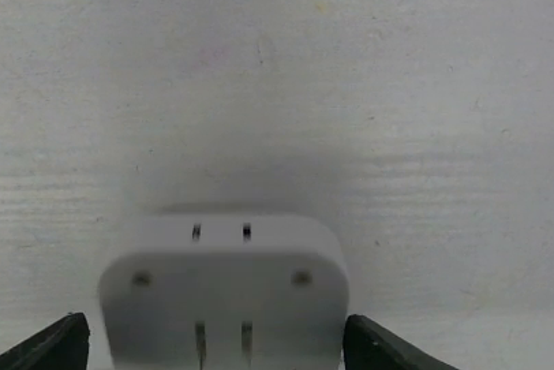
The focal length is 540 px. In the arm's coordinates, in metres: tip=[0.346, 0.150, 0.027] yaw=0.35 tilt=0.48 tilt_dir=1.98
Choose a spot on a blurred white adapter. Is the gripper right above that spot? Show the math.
Blurred white adapter: pixel (219, 288)
Spot straight below the gripper: (214, 328)
Offset right in the image ~ 0.001 m
Offset up in the image ~ 0.018 m
Image right, in the arm's axes = (cos(yaw), sin(yaw)) = (cos(0.35), sin(0.35)) = (0.939, 0.343)
Image up, in the arm's axes = (-sin(yaw), cos(yaw)) = (-0.343, 0.939)
Move = offset right * image right + offset up * image up = 0.001 * (0.939, 0.343) + 0.018 * (-0.343, 0.939) = (-0.005, 0.017) m
Target = tip + move = (0.346, 0.150) + (-0.005, 0.017) = (0.341, 0.167) m
Distance to move = sqrt((-0.005)**2 + 0.017**2) = 0.018 m
Lined up (within 0.02 m)? 0.018 < 0.02, so yes
